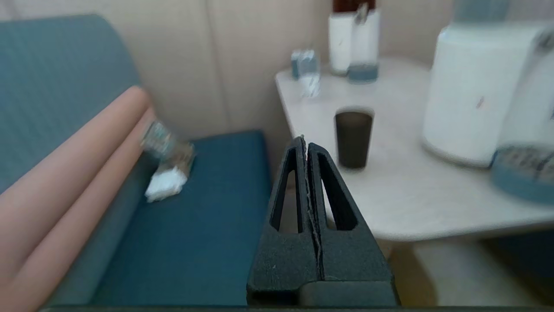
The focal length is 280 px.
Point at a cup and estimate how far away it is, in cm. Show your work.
Location: (353, 138)
Opposite edges: (354, 106), (354, 169)
Size in pixels = 169 - 106 = 63 px
True size ≈ 12.9 cm
Distance = focal length · true size / size in pixels = 280 · 12.9 / 63 = 57.3 cm
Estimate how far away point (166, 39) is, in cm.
133.2
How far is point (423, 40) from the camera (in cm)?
144.8
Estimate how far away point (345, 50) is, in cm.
118.2
